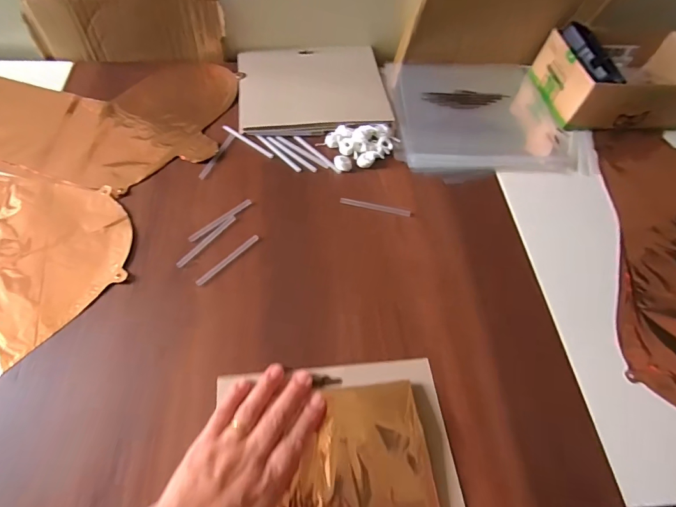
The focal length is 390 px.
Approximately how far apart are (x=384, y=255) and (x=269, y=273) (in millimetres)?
122

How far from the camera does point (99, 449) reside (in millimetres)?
304

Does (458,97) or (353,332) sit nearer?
(353,332)

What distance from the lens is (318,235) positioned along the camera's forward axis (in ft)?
1.40

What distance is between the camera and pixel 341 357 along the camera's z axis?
36.4 cm

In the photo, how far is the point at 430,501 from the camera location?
30.8 cm

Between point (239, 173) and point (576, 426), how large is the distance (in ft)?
1.39

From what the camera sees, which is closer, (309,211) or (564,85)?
(309,211)

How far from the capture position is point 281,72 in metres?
0.56

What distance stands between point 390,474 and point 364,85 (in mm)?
481

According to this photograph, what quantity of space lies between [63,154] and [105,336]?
25.5cm

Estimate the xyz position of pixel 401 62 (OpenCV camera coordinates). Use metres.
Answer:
(0.094, -0.289, 0.597)

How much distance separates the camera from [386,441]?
32.0 centimetres

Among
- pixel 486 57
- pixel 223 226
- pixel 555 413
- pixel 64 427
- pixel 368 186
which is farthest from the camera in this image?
pixel 486 57

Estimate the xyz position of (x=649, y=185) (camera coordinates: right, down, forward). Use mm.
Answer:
(401, -88, 529)

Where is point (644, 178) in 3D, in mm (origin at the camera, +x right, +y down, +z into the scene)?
(395, -97, 530)

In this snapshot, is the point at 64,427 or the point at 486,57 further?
the point at 486,57

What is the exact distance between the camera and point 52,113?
489mm

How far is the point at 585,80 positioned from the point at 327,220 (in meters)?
0.37

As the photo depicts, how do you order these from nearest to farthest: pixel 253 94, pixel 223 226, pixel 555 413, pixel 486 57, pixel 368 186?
pixel 555 413
pixel 223 226
pixel 368 186
pixel 253 94
pixel 486 57

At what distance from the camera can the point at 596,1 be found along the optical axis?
1.707 ft

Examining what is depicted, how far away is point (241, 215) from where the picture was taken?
0.43 meters

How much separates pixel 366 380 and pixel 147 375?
7.68 inches
